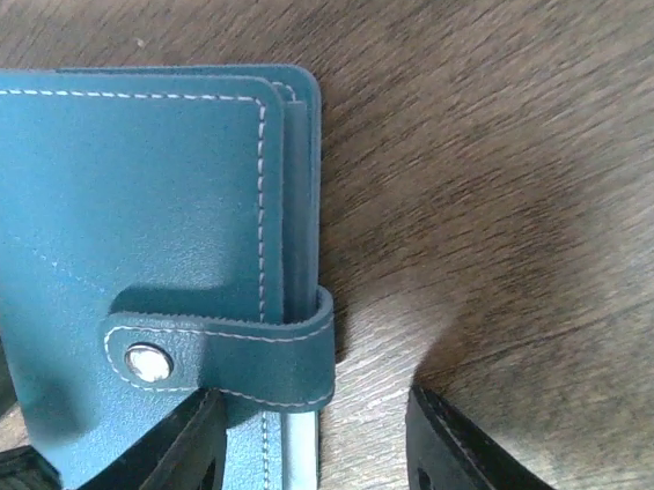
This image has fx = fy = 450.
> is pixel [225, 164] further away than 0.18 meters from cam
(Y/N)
N
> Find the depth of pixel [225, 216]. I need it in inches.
Depth: 3.0 inches.
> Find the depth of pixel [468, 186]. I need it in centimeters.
It's roughly 7.9 centimeters from the lens.
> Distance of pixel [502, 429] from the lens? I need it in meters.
Somewhere near 0.093 meters.
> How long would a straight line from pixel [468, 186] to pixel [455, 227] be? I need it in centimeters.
Roughly 0.8 centimeters.
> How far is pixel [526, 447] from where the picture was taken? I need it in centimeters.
Looks like 9.2 centimeters.
